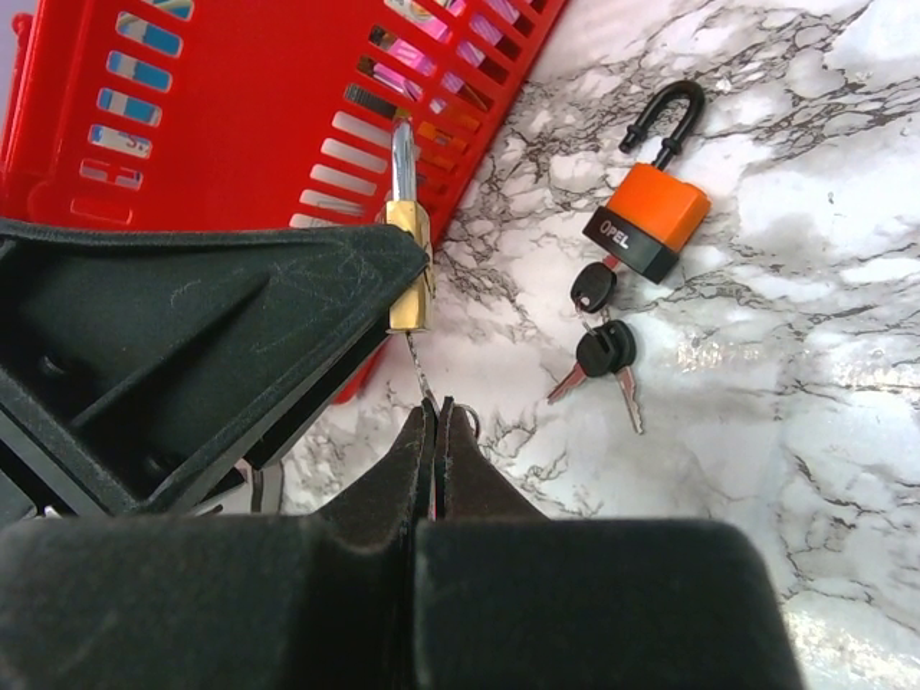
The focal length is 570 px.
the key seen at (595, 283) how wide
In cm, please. 2.4 cm wide.
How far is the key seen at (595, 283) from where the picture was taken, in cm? 26.7 cm.
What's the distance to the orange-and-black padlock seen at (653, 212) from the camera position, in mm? Its depth is about 245 mm.
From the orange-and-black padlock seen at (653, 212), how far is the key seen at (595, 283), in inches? My estimate is 1.6 in.
